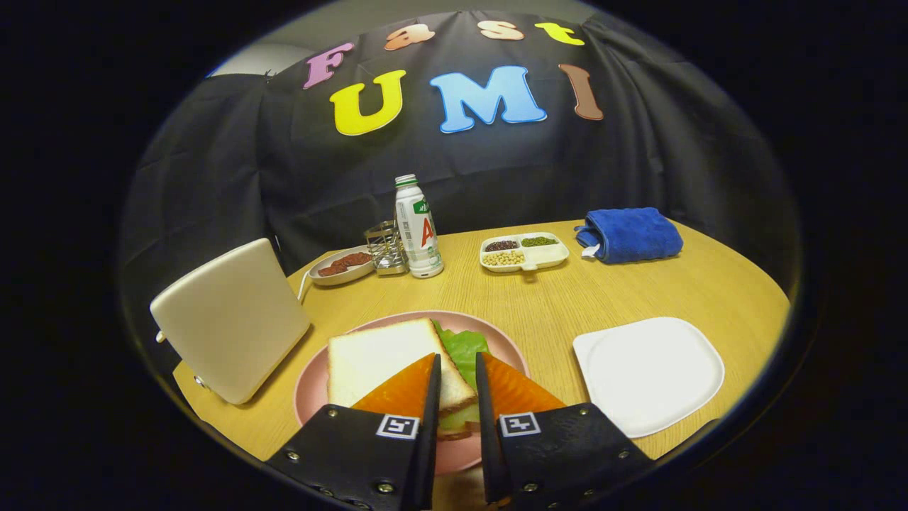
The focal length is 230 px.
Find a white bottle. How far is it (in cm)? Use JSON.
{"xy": [411, 206], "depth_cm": 38.3}
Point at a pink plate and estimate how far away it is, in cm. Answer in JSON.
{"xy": [313, 385], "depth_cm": 17.4}
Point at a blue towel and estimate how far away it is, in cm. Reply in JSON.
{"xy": [635, 235], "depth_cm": 31.6}
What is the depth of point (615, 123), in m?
0.535
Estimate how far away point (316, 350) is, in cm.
26.5
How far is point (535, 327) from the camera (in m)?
0.255
